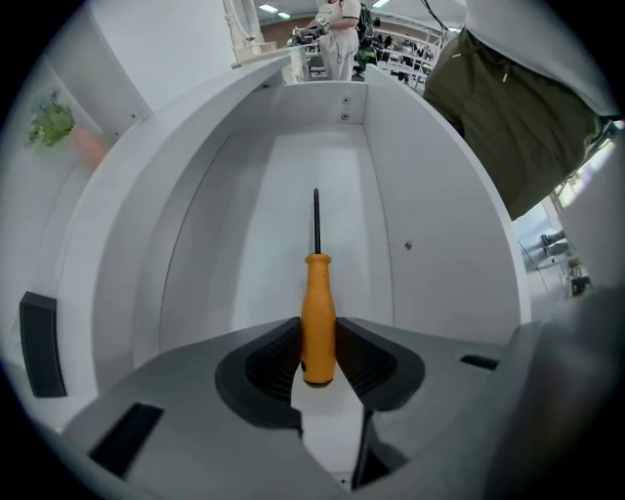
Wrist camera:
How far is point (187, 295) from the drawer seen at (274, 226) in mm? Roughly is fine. 137 mm.
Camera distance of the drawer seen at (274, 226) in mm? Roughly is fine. 161 mm.
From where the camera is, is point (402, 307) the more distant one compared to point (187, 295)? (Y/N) N.
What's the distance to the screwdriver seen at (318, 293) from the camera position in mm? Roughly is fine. 98 mm.
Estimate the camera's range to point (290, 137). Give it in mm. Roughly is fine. 221 mm.
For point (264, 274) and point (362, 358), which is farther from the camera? Point (264, 274).
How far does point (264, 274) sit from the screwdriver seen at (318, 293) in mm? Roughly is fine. 71 mm.
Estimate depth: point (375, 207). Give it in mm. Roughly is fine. 162 mm.
